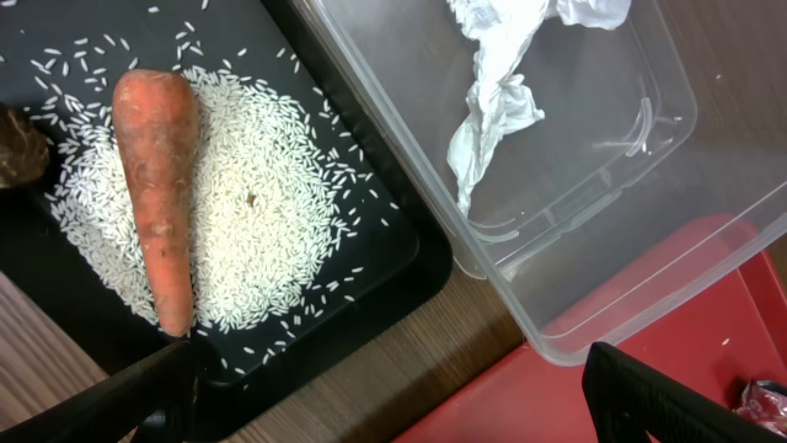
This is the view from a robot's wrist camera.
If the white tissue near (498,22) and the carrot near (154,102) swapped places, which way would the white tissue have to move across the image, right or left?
left
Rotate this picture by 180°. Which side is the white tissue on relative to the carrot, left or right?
left
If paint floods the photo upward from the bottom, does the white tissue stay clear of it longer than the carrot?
yes
